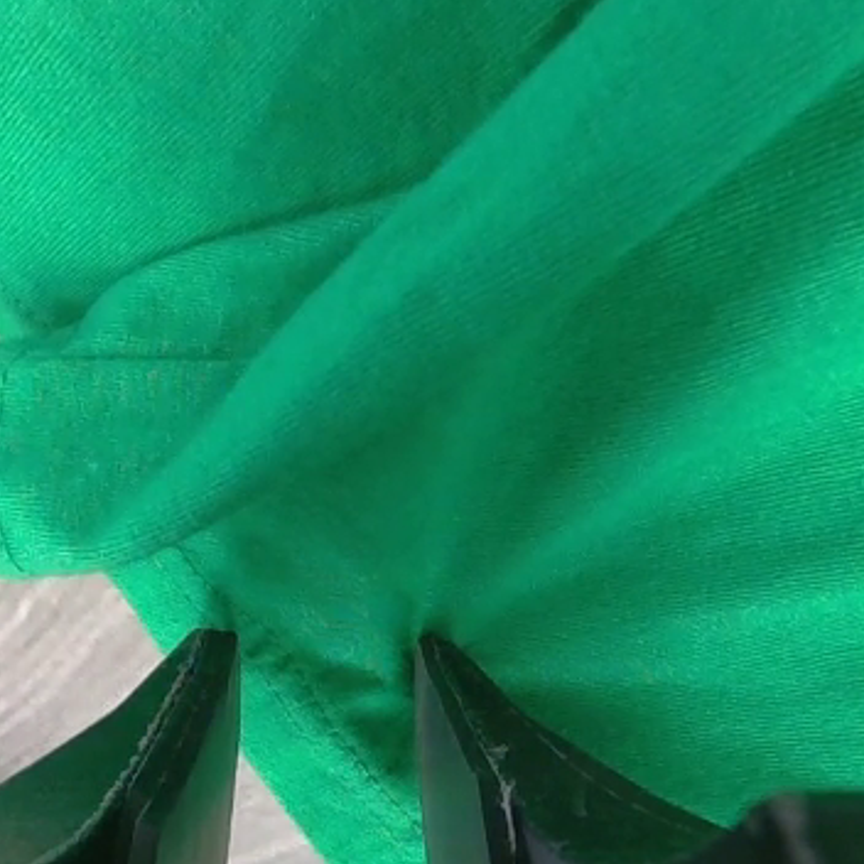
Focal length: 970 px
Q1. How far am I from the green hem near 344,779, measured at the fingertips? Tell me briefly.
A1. Close to 0.034 m.

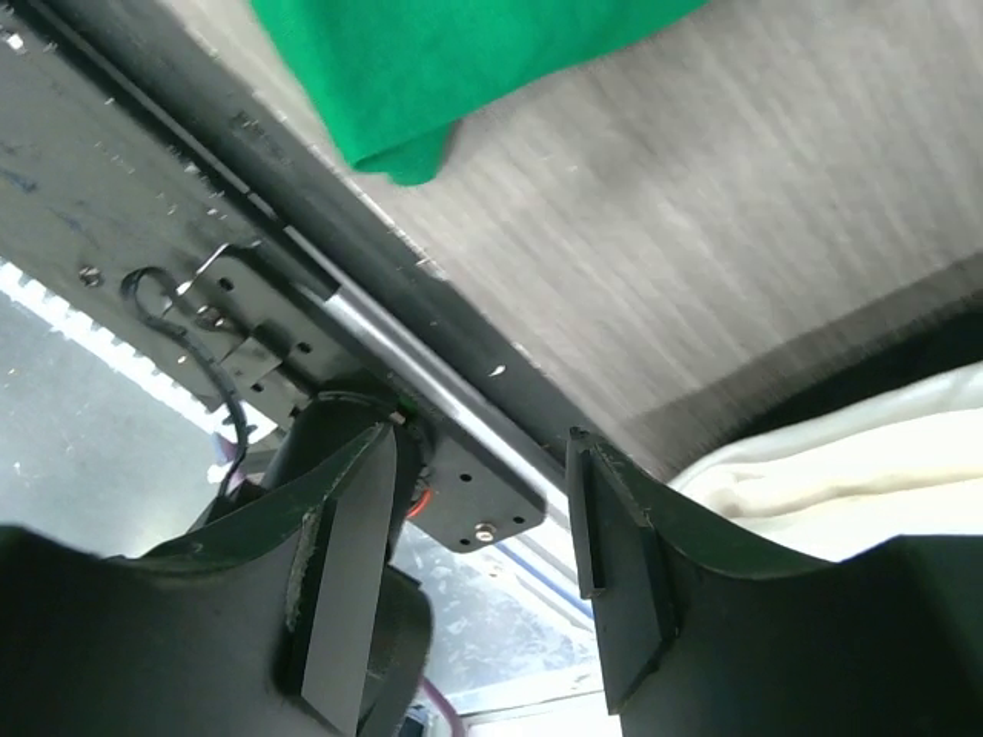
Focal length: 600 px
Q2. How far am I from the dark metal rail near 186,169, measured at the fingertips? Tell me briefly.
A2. Close to 0.163 m.

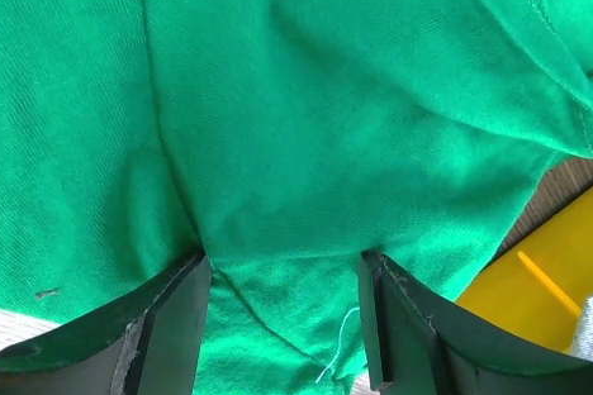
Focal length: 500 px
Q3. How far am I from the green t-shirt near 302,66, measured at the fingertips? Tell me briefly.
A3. Close to 0.059 m.

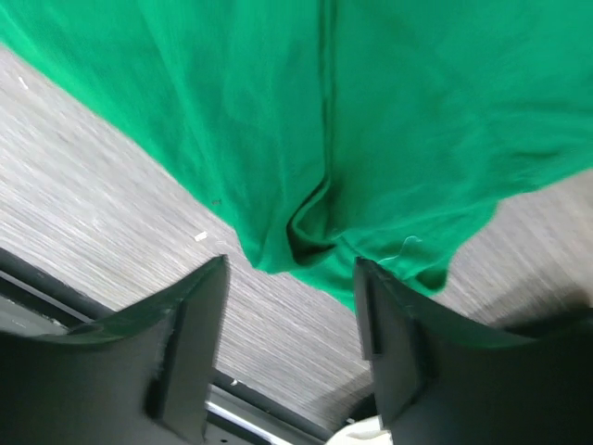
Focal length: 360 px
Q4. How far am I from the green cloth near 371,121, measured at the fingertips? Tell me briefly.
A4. Close to 0.069 m.

